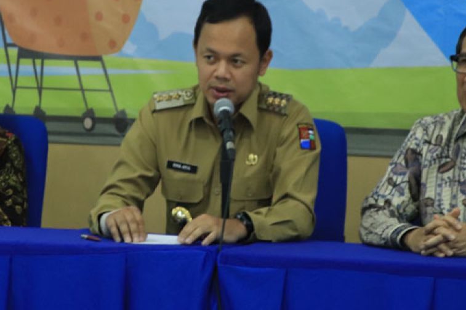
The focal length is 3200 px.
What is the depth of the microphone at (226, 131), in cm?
739.4
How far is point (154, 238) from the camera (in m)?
7.458
